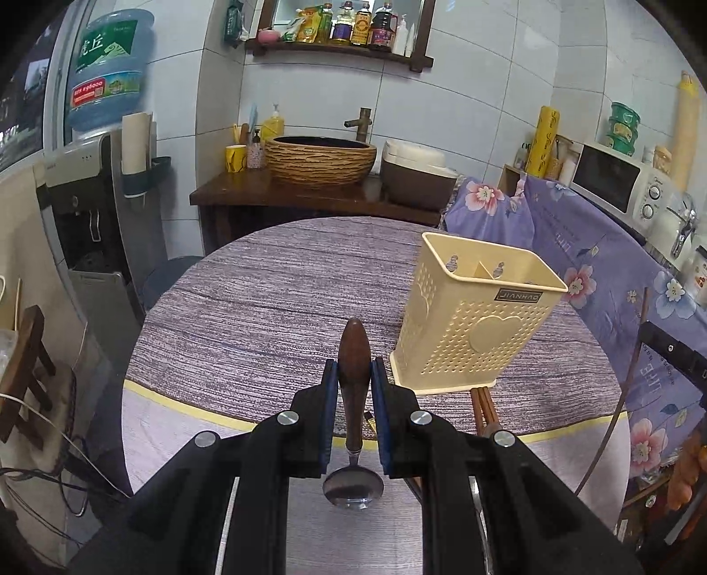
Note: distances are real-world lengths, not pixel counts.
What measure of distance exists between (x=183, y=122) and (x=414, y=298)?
867mm

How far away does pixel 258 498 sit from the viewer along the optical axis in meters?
0.046

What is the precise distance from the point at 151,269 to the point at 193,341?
72.8cm

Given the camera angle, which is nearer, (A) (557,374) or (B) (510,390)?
(B) (510,390)

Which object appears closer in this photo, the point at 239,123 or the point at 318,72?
the point at 318,72

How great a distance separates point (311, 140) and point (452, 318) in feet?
3.244

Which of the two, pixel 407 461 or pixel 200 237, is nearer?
pixel 407 461

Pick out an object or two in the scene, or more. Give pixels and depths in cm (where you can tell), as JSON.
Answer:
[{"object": "spoon", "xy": [353, 381], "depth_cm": 11.3}, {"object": "cream perforated utensil holder", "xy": [476, 327], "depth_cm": 21.2}, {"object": "basin", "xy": [321, 159], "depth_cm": 71.4}, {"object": "round table", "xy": [274, 301], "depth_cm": 35.8}, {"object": "water dispenser", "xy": [96, 190]}]

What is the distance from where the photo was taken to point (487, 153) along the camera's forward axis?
3.618 feet

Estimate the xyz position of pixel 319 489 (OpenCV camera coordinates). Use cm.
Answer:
(-2.8, 16.6, 17.8)

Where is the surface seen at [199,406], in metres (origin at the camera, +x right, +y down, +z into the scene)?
(-0.151, 0.115, 0.218)

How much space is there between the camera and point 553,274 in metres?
0.218

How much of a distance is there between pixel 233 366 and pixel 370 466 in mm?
173

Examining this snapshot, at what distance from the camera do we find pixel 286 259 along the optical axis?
44.6 cm

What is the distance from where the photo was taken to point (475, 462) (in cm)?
6.0

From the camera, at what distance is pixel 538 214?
35.50 inches

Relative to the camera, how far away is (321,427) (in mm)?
76

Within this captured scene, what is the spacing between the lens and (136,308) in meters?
0.678
